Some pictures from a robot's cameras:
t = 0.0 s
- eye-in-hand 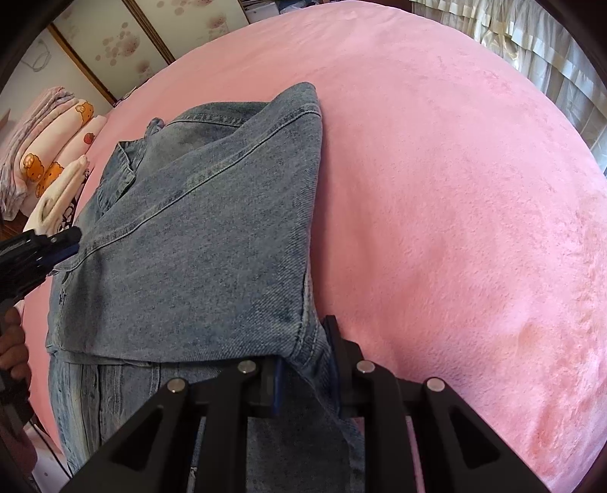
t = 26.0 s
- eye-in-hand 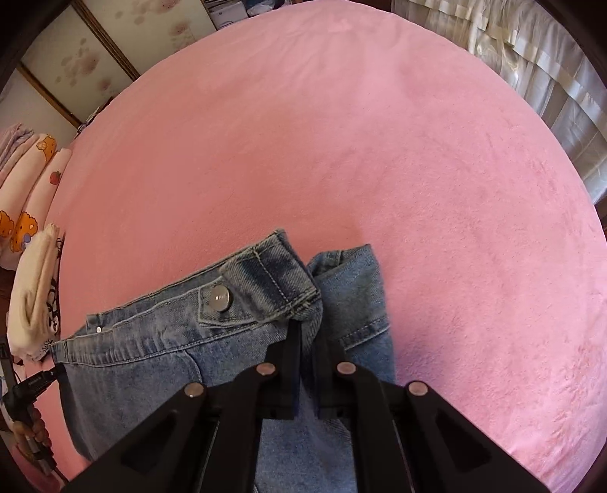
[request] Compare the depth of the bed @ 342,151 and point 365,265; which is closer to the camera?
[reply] point 365,265
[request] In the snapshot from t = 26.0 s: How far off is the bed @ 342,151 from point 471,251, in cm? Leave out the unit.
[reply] 14.6
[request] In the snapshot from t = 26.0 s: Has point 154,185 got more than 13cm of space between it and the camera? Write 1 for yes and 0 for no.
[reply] 1
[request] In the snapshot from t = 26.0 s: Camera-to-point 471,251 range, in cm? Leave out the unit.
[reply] 14.7
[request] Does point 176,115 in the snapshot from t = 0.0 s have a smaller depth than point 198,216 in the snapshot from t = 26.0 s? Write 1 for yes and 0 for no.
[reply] 0
